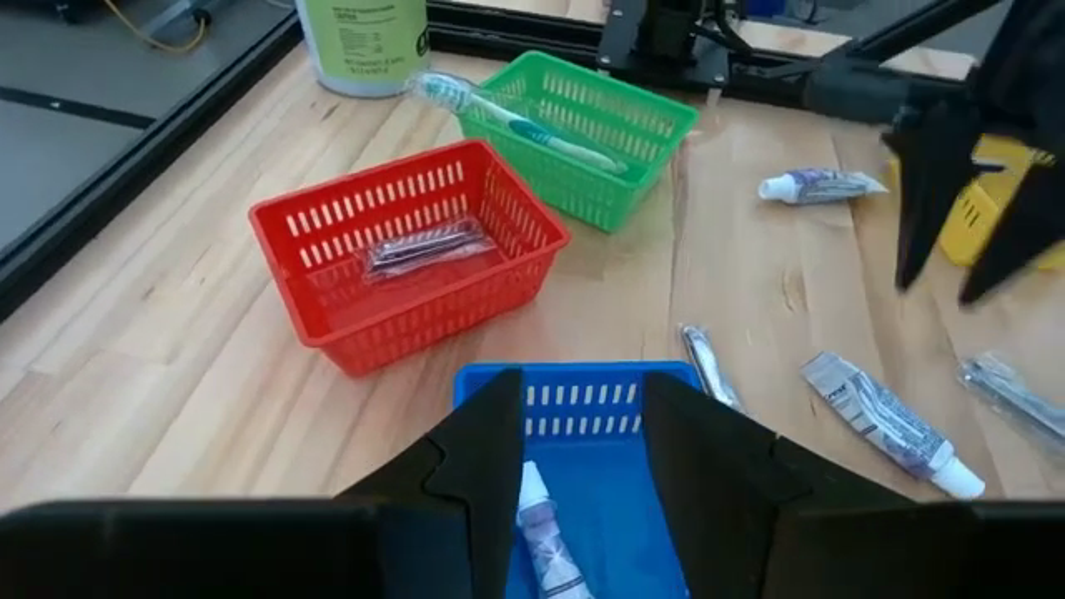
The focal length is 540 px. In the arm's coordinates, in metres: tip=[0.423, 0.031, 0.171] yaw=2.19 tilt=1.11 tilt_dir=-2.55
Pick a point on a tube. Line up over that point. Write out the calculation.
Tube: at (541, 524)
Where the gripper would land: below the image
Gap right in the image ≈ 0.001 m
Gap up in the image ≈ 0.029 m
Image right, in the arm's axes = (cos(yaw), sin(yaw)) = (cos(2.19), sin(2.19)) = (-0.580, 0.814)
Image up, in the arm's axes = (-sin(yaw), cos(yaw)) = (-0.814, -0.580)
Move = gap right × image right + gap up × image up = 0.001 × (-0.580, 0.814) + 0.029 × (-0.814, -0.580) = (-0.024, -0.016) m
New position = tip + move = (0.423, 0.031) + (-0.024, -0.016) = (0.399, 0.015) m
Distance to move = √((-0.024)² + (-0.016)²) = 0.029 m
Lined up already (within 0.02 m)? 0.029 ≥ 0.02, so no
